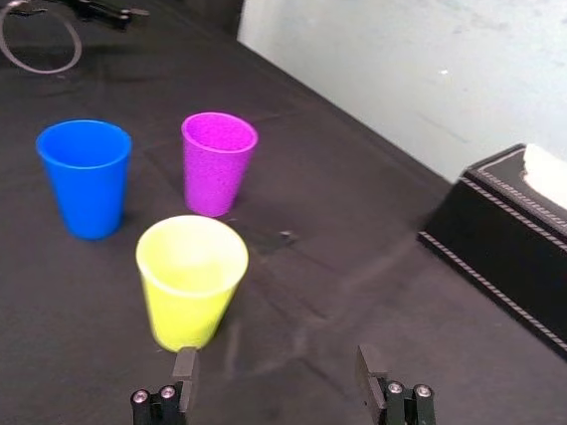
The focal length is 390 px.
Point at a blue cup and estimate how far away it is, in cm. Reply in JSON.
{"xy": [85, 176], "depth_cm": 27.2}
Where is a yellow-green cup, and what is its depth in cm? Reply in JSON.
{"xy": [191, 281], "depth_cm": 28.0}
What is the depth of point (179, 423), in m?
0.14
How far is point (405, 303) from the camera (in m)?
0.35
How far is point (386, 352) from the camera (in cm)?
31.1
